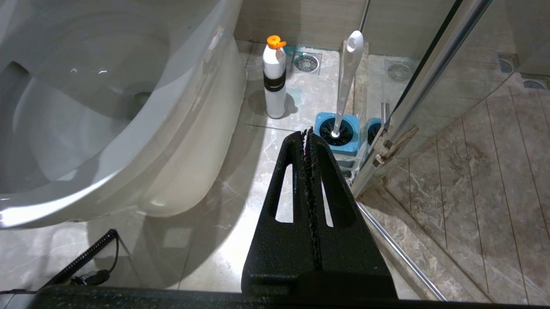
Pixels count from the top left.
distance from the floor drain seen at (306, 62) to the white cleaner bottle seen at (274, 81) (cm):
28.5
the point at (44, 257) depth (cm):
68.6
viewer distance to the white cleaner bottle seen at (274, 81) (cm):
67.7
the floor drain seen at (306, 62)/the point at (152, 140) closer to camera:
point at (152, 140)
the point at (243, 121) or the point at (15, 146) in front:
point at (15, 146)
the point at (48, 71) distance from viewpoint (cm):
51.0
